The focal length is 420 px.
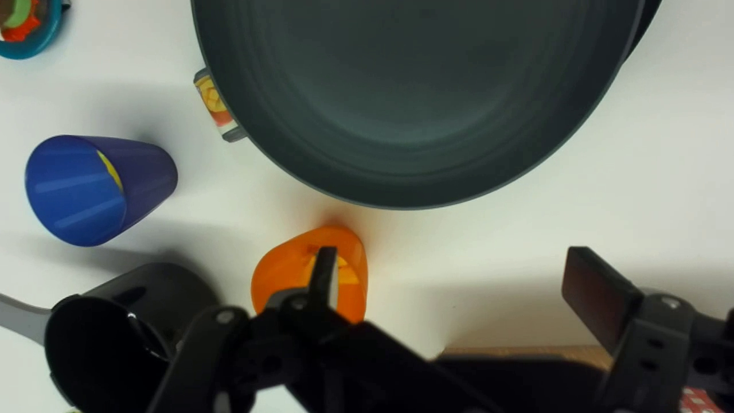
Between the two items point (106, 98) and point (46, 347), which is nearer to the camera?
point (46, 347)

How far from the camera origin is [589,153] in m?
0.300

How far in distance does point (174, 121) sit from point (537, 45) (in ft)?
0.920

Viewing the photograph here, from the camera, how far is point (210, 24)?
26.5 centimetres

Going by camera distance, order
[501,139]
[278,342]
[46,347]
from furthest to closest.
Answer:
[46,347]
[501,139]
[278,342]

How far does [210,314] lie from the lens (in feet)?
0.356

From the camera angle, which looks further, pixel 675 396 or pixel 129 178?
pixel 129 178

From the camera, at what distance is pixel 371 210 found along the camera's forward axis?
0.338 meters

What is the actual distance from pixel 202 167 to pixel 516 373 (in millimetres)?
321

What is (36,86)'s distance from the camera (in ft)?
1.183

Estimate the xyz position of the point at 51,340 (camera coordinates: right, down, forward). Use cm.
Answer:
(-24.2, 10.2, 32.2)

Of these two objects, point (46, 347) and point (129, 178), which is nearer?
point (129, 178)

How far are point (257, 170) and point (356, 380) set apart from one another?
0.282 m

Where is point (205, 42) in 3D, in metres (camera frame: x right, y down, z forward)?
(-0.102, -0.103, 0.263)

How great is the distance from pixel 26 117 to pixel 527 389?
0.451 m

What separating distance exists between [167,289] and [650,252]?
0.370 meters

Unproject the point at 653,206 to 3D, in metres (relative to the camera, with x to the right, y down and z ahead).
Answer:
(0.204, -0.001, 0.302)

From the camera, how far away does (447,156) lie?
283mm

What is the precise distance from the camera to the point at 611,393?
0.075 meters

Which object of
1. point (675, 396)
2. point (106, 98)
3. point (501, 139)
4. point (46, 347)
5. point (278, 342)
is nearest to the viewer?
point (675, 396)

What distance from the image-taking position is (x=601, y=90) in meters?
0.230

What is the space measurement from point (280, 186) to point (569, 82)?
0.222 meters

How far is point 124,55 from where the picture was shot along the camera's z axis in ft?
1.116
